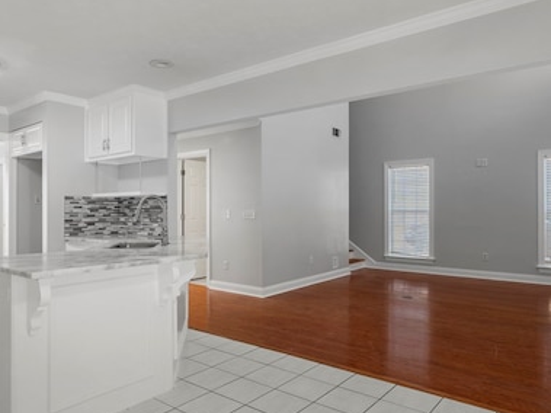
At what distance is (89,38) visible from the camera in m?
3.41

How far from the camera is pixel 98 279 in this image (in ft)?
7.97

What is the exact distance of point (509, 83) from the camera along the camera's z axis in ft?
23.7

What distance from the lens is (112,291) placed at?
2.51 meters

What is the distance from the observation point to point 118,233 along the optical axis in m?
5.53

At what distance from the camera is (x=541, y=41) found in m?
2.73

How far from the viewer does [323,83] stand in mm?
3680

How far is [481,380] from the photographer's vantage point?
123 inches

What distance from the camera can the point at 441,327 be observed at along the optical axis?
4.48 m

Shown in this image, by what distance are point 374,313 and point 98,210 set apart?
373 centimetres

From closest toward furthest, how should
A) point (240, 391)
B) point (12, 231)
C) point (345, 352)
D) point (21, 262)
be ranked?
point (21, 262) → point (240, 391) → point (345, 352) → point (12, 231)

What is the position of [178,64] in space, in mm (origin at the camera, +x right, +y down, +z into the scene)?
(-950, -1368, 4059)

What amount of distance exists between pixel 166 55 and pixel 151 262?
207 centimetres

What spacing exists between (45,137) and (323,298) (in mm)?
4043

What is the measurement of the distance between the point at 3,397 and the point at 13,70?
326 centimetres

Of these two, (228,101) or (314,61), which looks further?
(228,101)

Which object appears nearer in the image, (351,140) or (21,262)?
(21,262)

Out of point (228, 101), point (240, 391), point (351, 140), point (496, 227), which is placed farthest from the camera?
point (351, 140)

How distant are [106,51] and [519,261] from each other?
22.4 ft

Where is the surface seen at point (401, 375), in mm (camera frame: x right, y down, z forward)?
(928, 1255, 3187)

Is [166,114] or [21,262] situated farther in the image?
[166,114]

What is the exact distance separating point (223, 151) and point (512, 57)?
161 inches

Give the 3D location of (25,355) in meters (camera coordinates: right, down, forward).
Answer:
(-1.29, 0.77, 2.12)
